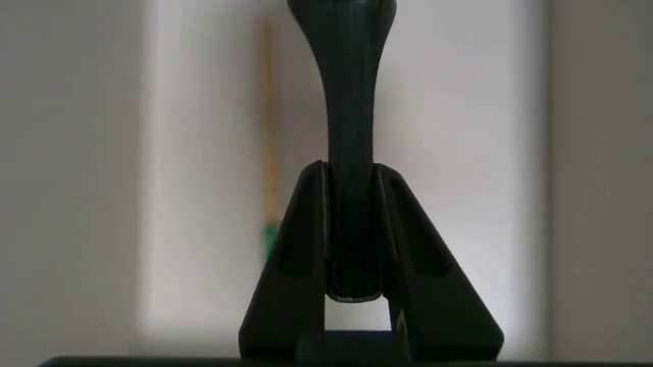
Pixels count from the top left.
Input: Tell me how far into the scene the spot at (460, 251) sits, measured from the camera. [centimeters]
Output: 25.3 centimeters
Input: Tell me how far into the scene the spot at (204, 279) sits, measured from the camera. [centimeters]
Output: 26.8 centimeters
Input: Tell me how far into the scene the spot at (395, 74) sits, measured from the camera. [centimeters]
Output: 26.4 centimeters
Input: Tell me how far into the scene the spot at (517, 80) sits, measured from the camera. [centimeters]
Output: 25.6 centimeters
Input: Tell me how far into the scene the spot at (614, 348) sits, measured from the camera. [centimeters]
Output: 19.2 centimeters
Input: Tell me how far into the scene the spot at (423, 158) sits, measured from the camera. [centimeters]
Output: 26.0 centimeters
